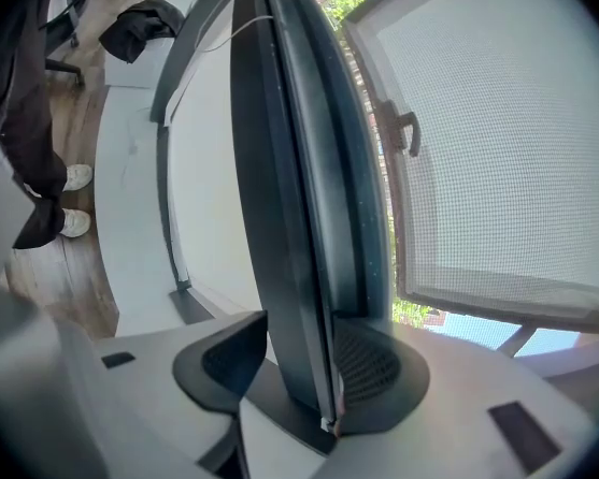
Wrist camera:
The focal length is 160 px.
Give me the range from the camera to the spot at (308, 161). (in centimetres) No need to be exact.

10 centimetres

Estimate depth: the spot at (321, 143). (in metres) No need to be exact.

0.10 metres

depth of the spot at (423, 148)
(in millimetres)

261 millimetres

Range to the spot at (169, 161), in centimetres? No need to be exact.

61 centimetres

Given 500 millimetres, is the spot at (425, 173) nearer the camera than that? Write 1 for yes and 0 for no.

1

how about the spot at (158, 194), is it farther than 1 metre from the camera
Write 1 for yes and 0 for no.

0

